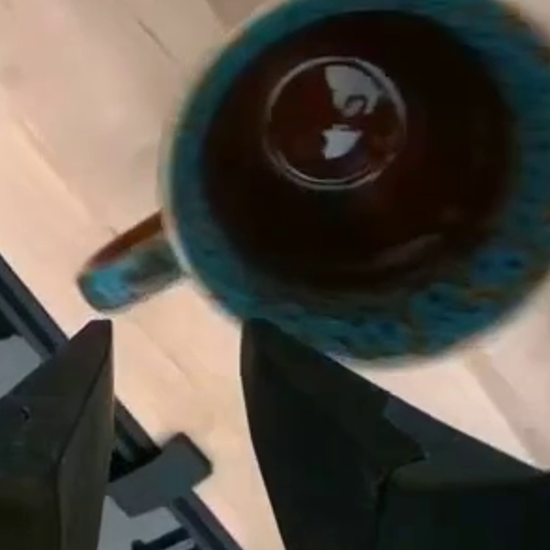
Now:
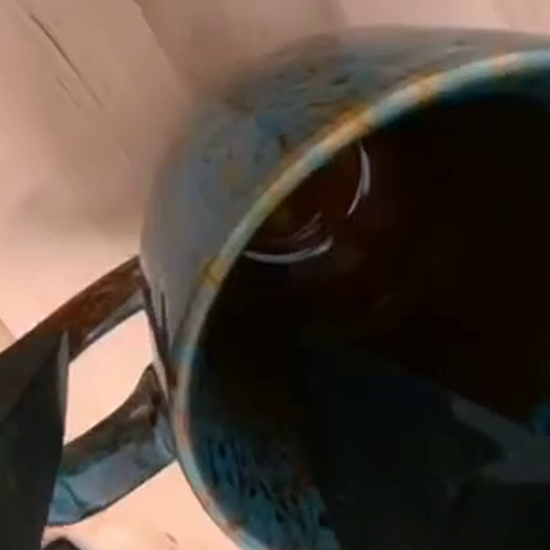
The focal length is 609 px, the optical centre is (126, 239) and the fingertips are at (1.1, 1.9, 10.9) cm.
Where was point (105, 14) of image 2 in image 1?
[187, 14]
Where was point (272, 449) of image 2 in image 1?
[283, 296]
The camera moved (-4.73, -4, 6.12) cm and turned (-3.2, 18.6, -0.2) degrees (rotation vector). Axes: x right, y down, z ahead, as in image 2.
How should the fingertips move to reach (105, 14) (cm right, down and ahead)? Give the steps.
Match in image 1: (187, 14)
Lens distortion: small
With the camera's turn undone = (187, 14) rotated by (3.2, -18.6, 0.2) degrees = (-13, -31)
Parallax in x = -13 - 105 = -118 px
Pixels from centre = -13 - 126 = -139 px
Depth = (focal length · move right - pixels from centre · move ahead) / parallax = (609 · (-4.73) - (-139) · 6.12) / (-118) = (-2880.57 - (-850.68)) / (-118) = -2029.89 / (-118) = 17.2 cm
Right of the camera = (x - centre x) · depth / focal length = (105 - 126) · 17.2 / 609 = -0.6 cm
Down from the camera = (y - centre y) · depth / focal length = (14 - 239) · 17.2 / 609 = -6.4 cm
From the fingertips = (right, down, depth) - fingertips = (-0.6, -6.4, 17.2) - (1.1, 1.9, 10.9) = (-1.7, -8.3, 6.3) cm
Between the fingers? no
